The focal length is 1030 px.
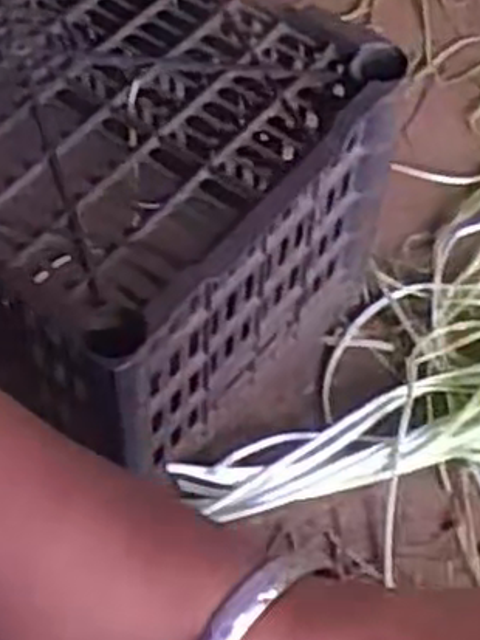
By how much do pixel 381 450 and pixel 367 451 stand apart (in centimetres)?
1.2

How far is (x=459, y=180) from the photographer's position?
1.06 metres

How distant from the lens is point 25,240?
656 millimetres

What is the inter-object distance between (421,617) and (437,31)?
1003 mm

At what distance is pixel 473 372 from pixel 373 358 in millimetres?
86

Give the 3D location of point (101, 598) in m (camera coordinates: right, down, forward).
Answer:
(-0.044, 0.088, 0.334)

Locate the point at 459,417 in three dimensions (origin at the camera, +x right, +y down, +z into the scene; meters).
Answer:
(0.182, 0.080, 0.888)

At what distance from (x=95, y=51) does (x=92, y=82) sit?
0.03 m

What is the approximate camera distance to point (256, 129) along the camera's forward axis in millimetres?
725

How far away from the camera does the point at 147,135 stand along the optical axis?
0.71 meters

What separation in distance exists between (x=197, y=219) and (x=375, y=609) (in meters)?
0.41

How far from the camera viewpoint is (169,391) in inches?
29.19

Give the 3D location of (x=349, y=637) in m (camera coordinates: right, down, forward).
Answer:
(0.030, 0.087, 0.297)

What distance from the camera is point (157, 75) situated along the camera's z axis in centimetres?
75.0

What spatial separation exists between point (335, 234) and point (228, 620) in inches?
22.28

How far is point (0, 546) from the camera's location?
346mm

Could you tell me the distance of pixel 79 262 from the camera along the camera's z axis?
0.65m

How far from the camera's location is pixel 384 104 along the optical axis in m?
0.74
